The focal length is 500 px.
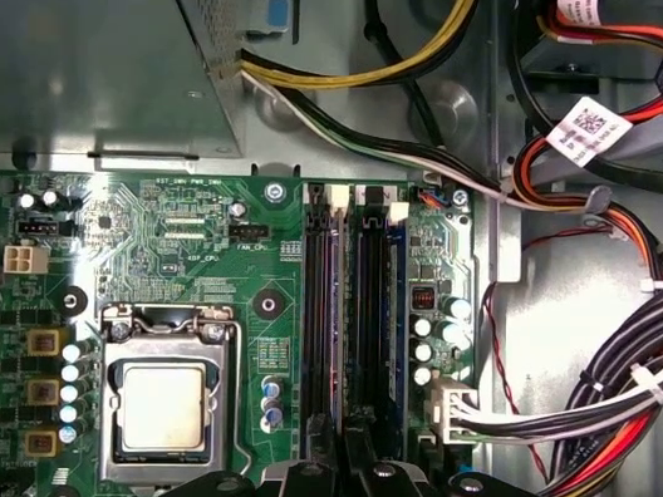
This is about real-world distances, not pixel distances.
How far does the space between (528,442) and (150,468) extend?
0.13m

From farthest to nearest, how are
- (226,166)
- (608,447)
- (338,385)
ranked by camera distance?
(226,166)
(338,385)
(608,447)

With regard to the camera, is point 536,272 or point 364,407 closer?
point 364,407

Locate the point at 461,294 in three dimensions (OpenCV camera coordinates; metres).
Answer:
(0.050, 0.018, 0.196)

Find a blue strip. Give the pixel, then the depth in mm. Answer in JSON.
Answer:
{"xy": [399, 313], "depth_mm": 170}

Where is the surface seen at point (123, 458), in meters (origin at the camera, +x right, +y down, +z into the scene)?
(-0.077, 0.078, 0.180)

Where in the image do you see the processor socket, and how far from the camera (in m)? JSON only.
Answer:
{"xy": [165, 406], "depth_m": 0.181}

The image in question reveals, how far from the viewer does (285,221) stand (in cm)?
19.3

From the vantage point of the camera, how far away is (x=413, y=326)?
0.19 metres

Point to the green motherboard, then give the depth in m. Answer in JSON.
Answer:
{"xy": [160, 224], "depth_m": 0.189}

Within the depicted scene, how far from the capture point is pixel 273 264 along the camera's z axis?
0.19 m

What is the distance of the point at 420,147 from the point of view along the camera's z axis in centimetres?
19.6

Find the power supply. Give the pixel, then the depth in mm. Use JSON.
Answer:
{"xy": [59, 37], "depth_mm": 93}

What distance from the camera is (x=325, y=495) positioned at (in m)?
0.09

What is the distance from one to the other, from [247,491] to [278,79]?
133 mm

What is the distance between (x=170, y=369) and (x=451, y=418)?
102 mm

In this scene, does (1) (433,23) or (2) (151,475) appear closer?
(2) (151,475)

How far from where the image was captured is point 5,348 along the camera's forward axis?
181mm

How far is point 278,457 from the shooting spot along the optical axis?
0.621ft

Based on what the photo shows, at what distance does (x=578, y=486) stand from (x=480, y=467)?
6.3 centimetres

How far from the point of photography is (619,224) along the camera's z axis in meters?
0.18
